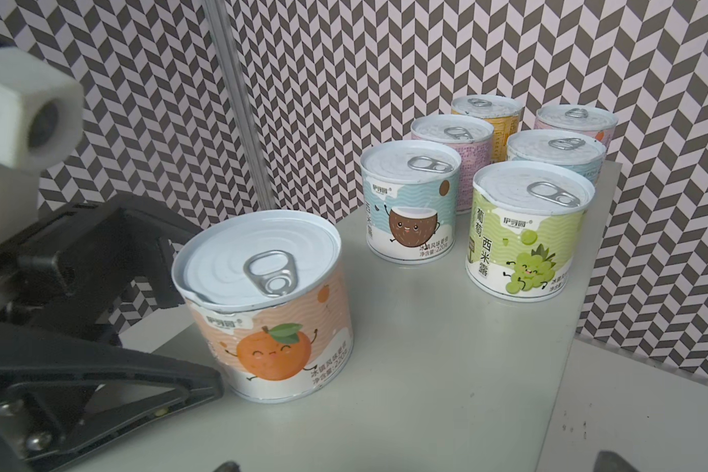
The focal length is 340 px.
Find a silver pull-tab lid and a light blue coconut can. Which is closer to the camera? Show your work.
Silver pull-tab lid: at (278, 282), depth ≈ 14.7 cm
Light blue coconut can: at (570, 150), depth ≈ 25.0 cm
Compare the depths: 14.7 < 25.0
Closer to the camera: silver pull-tab lid
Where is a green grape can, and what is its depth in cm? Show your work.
Pixel: (532, 199)
Endpoints: (498, 296), (541, 162)
Apparent size = √((541 − 498)² + (296 − 162)²) = 141 px
True size ≈ 9.0 cm
Distance from the camera = focal length × true size ÷ apparent size = 340 × 9.0 ÷ 141 = 21.7 cm
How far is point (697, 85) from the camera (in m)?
0.417
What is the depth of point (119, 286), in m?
0.191
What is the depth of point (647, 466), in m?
0.459
